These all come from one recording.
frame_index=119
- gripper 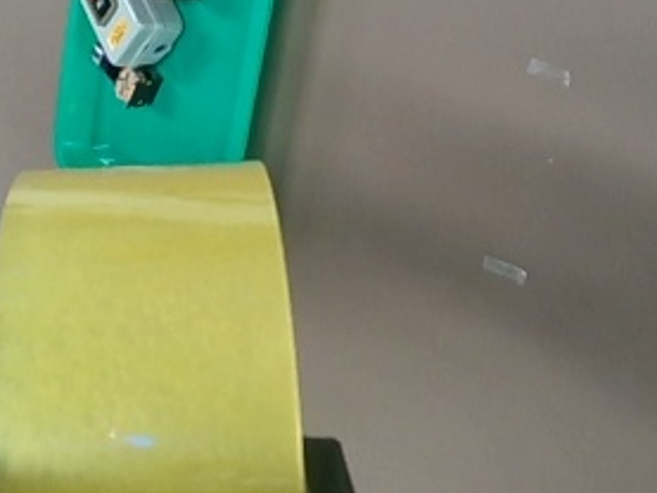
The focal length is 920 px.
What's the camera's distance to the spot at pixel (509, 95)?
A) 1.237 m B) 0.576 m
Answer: B
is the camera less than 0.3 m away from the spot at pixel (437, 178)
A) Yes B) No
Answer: B
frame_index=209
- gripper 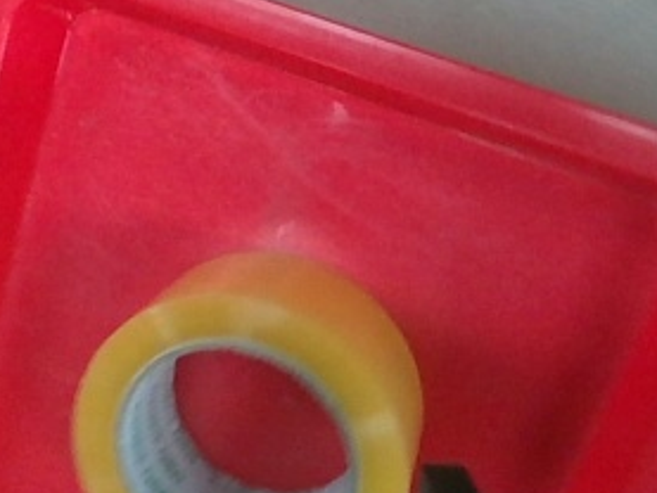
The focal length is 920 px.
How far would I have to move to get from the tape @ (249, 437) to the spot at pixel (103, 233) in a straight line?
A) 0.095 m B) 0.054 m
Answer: A
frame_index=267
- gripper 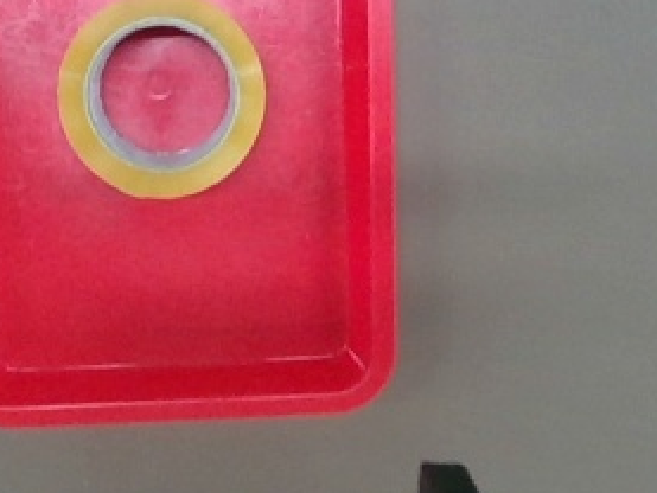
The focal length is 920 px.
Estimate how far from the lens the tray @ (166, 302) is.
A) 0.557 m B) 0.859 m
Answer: A
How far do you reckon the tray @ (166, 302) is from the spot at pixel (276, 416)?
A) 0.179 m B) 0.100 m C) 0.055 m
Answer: B
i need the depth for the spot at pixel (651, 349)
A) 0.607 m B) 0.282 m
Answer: A
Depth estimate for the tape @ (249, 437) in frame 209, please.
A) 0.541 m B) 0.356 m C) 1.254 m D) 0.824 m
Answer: B
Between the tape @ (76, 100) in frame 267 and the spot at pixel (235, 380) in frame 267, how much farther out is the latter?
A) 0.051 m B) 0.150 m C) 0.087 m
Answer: C
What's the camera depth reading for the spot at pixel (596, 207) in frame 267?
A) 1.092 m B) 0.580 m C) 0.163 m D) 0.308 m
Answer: B
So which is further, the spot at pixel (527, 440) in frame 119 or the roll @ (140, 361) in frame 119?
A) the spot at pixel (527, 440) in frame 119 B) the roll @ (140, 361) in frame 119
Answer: A
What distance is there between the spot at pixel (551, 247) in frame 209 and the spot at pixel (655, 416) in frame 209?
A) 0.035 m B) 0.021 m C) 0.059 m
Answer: C
